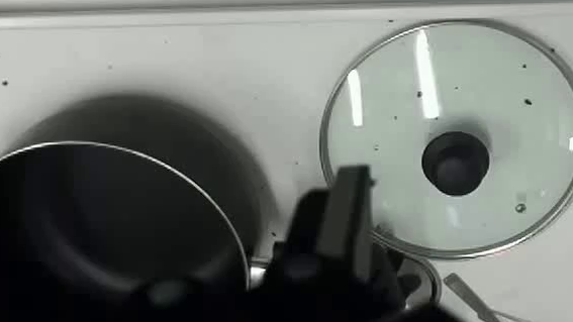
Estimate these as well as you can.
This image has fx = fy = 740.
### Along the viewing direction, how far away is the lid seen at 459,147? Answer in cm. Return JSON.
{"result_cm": 62.3}

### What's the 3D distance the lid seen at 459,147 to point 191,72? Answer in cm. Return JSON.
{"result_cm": 24.6}

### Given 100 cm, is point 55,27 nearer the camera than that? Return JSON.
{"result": true}

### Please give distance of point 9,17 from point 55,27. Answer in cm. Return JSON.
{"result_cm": 3.5}

